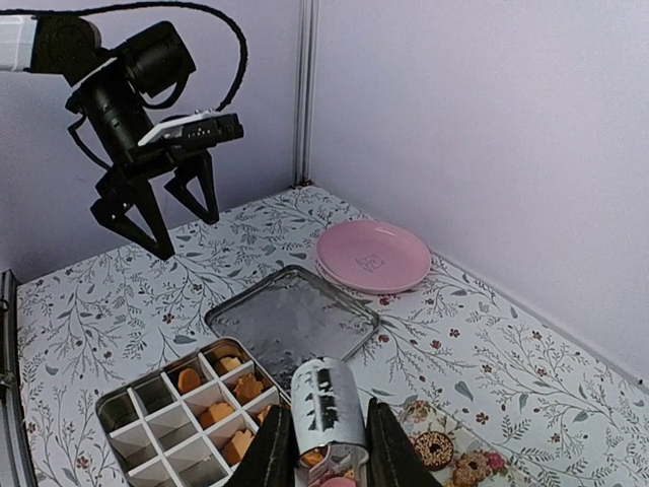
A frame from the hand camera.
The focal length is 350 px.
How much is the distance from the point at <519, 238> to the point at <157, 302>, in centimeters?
approx 58.4 cm
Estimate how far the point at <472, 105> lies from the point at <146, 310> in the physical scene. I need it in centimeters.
~60.1 cm
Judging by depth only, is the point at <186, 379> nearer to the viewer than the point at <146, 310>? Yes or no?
yes
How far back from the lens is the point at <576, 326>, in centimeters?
Around 46.2 cm.
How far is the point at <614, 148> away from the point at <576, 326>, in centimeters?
It comes to 29.4 cm.
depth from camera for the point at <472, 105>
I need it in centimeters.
The point at <472, 105> sits about 49.9 cm away.
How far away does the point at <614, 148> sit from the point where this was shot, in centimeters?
34.8 cm or so.
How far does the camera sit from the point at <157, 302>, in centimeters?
It's about 47.7 cm away.
